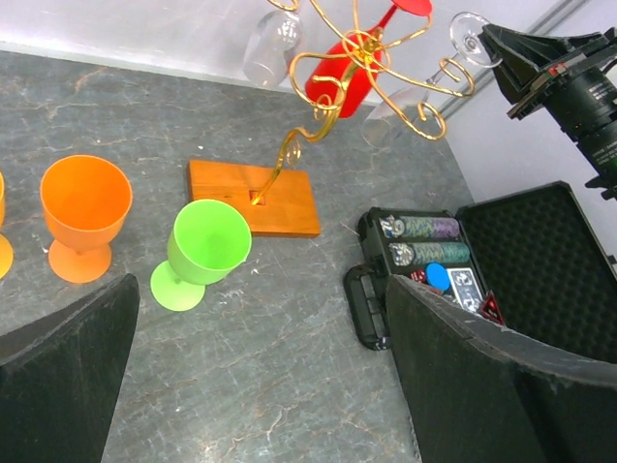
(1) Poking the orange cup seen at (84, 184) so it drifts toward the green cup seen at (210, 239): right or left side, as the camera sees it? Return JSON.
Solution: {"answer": "left"}
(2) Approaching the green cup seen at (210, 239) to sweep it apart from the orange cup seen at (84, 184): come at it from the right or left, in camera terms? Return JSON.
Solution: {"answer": "left"}
